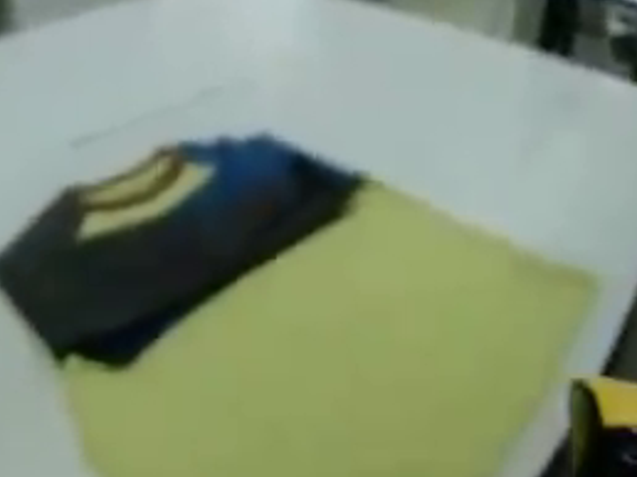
3D dist the spot at [334, 13] to the spot at [67, 470] (metres): 0.96
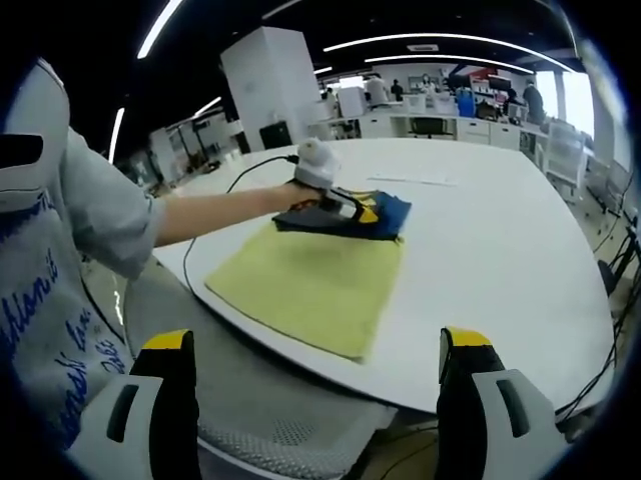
3D dist the spot at [315, 413] to the spot at [293, 276] (metres): 0.24
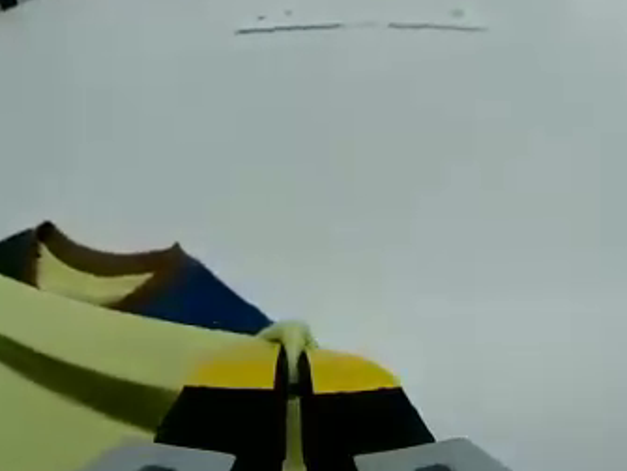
3D dist the spot at [296, 303] to the spot at [131, 380] (metres): 0.09
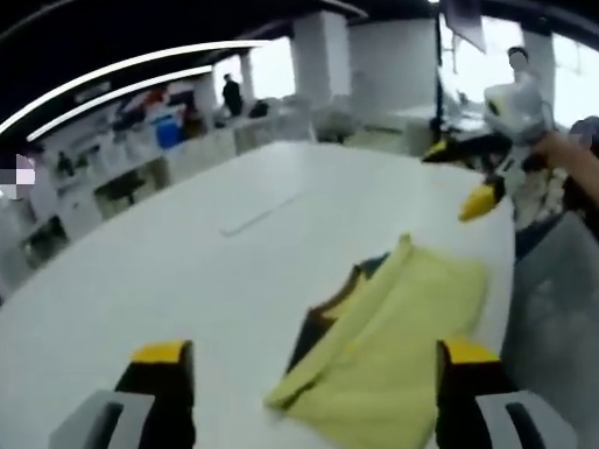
3D dist the spot at [382, 33] to the spot at [305, 251] (metres): 5.10
